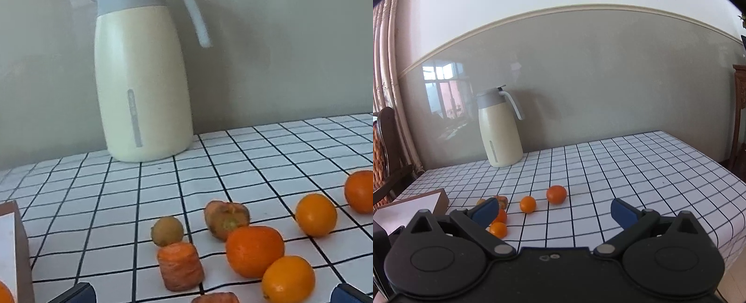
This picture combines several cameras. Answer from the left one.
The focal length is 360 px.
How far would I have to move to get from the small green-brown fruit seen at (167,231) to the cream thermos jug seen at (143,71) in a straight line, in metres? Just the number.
0.264
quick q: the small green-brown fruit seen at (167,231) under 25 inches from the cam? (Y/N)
Y.
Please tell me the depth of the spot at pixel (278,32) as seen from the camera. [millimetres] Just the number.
610
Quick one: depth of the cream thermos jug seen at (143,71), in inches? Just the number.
18.7
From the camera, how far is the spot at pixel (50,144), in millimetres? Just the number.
626
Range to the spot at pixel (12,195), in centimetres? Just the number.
46.1
